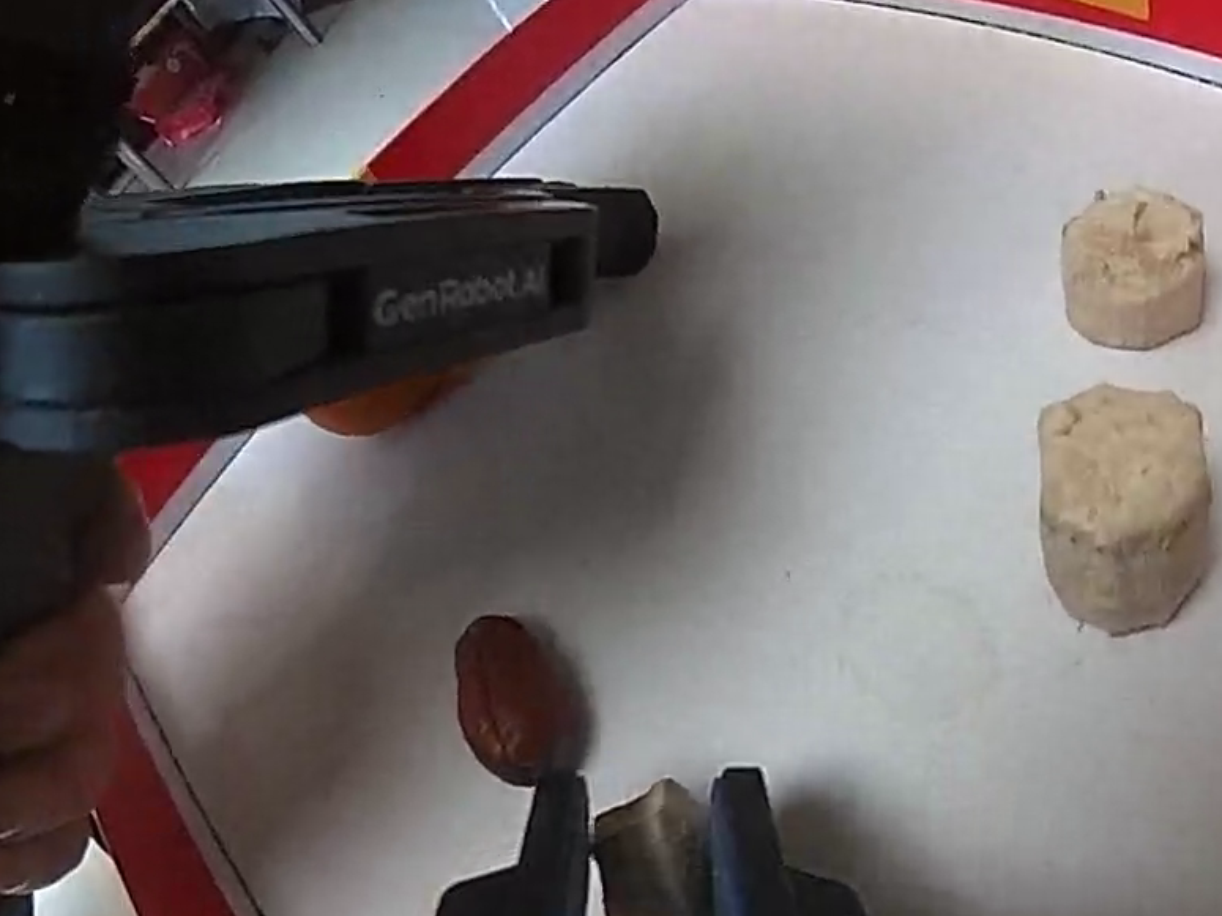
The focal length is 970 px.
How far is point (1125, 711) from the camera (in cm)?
11.8
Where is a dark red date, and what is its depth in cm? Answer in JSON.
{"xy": [514, 697], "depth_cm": 14.4}
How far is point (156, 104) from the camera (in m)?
3.200
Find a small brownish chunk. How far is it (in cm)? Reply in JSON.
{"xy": [656, 871], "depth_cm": 11.6}
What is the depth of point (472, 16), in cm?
246.7
